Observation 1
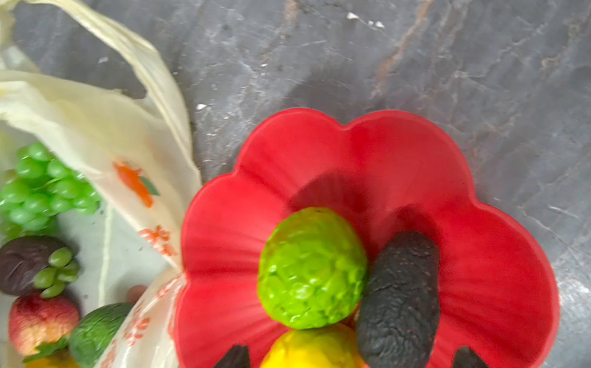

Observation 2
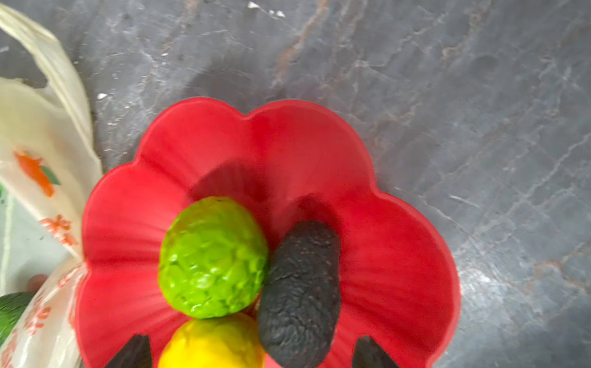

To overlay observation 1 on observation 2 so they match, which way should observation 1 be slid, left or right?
left

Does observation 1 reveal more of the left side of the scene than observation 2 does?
yes

